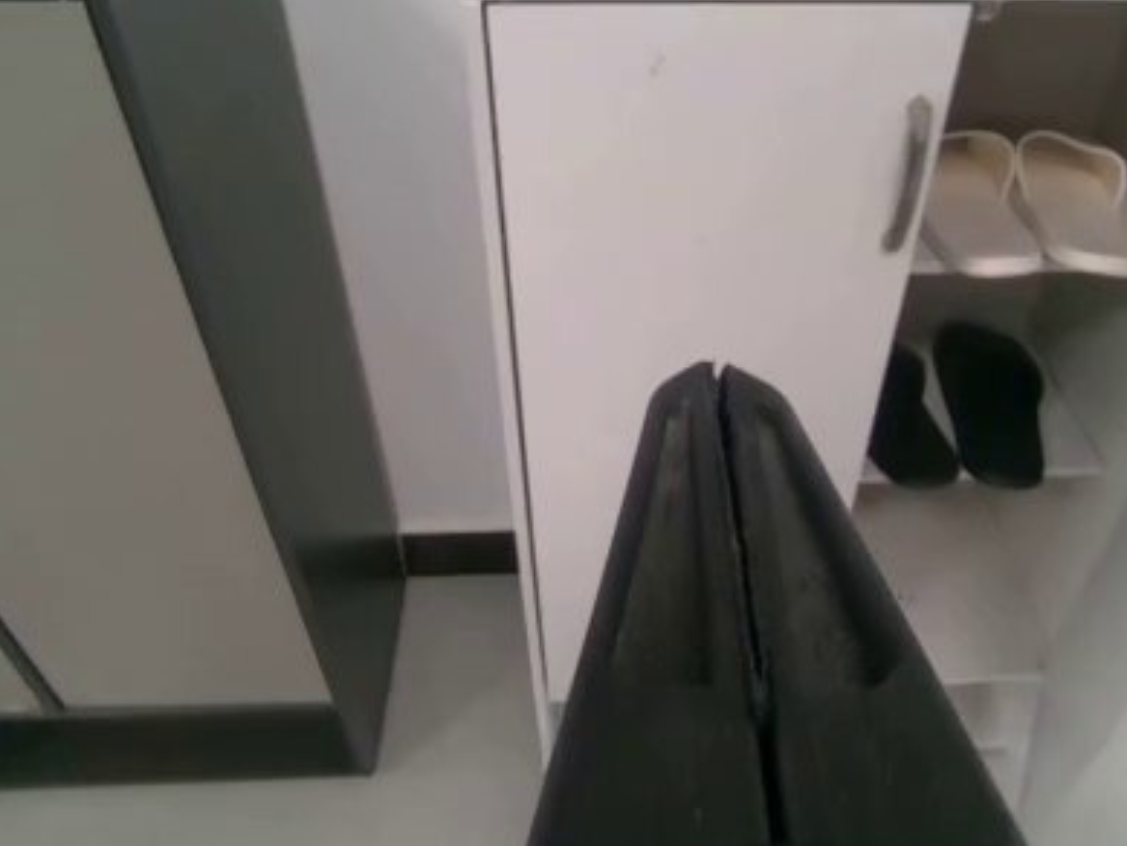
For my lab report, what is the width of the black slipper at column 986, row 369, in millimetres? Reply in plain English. To fit around the black slipper at column 986, row 369, the fingers should spread 79 millimetres.
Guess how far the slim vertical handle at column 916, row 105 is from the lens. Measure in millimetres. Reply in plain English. The camera sees the slim vertical handle at column 916, row 105 at a depth of 515 millimetres.
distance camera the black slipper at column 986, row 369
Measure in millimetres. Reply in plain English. The camera sees the black slipper at column 986, row 369 at a depth of 876 millimetres.
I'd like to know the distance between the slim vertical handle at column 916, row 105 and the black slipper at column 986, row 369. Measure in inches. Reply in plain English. The distance of the slim vertical handle at column 916, row 105 from the black slipper at column 986, row 369 is about 16.4 inches.
